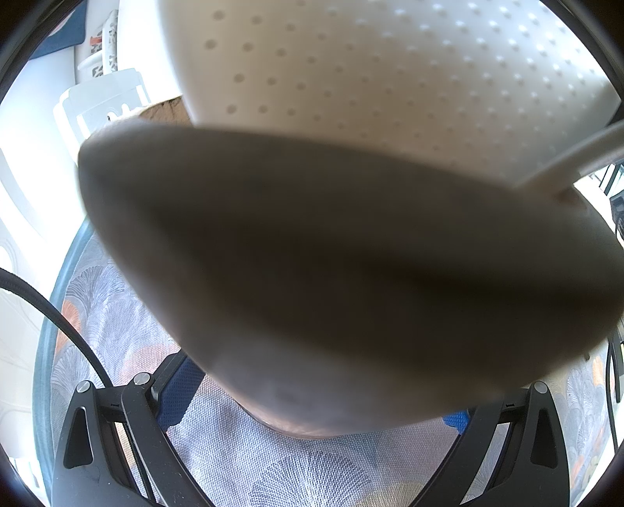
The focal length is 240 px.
### depth from camera for the spot at (215,415)
Report lengths in centimetres. Number only.
6.0

### How much distance separates the camera from the spot at (145,94) (centimetres)? Number only.
42.2

### Estimate the real-world distance between the spot at (215,415) and the spot at (145,94). Report lengths in centimetres. Number only.
75.4

